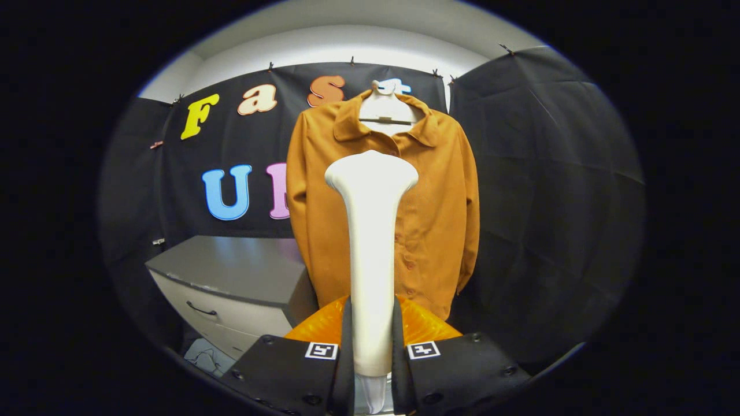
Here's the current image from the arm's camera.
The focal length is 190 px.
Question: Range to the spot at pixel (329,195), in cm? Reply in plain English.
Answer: The z-distance from the camera to the spot at pixel (329,195) is 37 cm.

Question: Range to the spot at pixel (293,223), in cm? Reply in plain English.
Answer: The z-distance from the camera to the spot at pixel (293,223) is 36 cm.

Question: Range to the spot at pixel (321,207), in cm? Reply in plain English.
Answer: The z-distance from the camera to the spot at pixel (321,207) is 37 cm.

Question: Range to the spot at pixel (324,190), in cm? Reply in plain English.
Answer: The z-distance from the camera to the spot at pixel (324,190) is 37 cm.

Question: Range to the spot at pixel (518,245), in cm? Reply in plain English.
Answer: The z-distance from the camera to the spot at pixel (518,245) is 58 cm.

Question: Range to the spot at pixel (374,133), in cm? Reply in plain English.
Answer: The z-distance from the camera to the spot at pixel (374,133) is 35 cm.

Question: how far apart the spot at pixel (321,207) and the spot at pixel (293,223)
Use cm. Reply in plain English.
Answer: The real-world distance between the spot at pixel (321,207) and the spot at pixel (293,223) is approximately 7 cm.

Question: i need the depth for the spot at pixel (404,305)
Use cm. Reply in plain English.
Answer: The camera sees the spot at pixel (404,305) at a depth of 12 cm.

